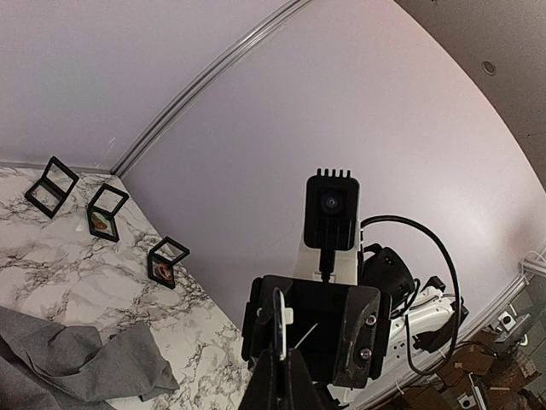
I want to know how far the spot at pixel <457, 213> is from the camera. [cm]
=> 65.1 centimeters
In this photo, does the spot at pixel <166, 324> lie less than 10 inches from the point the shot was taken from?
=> Nope
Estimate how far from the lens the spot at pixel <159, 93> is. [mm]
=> 646 millimeters
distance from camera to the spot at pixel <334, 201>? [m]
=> 0.188 meters
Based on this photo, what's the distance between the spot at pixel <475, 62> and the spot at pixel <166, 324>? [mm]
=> 2257 millimeters
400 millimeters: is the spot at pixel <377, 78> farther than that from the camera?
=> Yep
